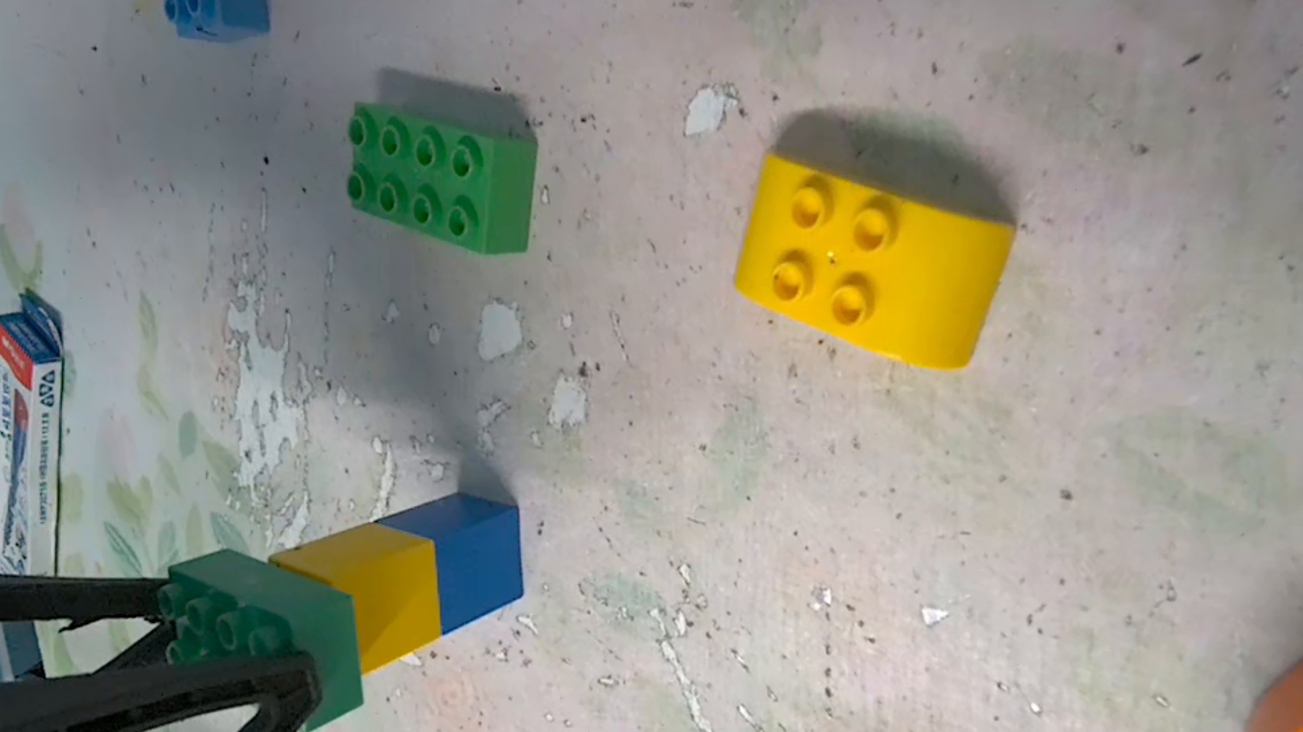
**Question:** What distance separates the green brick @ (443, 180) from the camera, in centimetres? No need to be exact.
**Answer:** ~28 centimetres

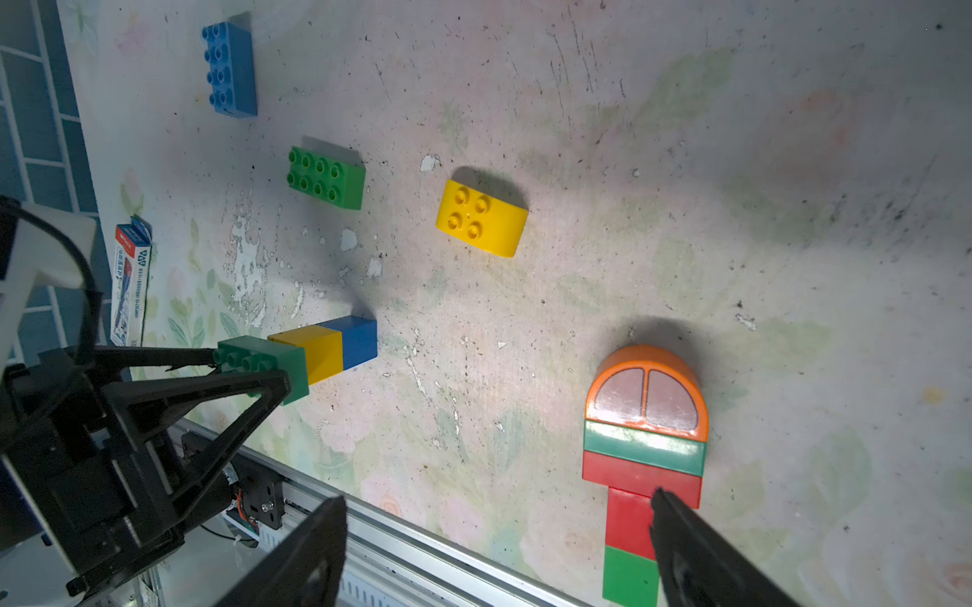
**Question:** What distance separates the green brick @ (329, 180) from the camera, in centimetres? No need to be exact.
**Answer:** ~27 centimetres

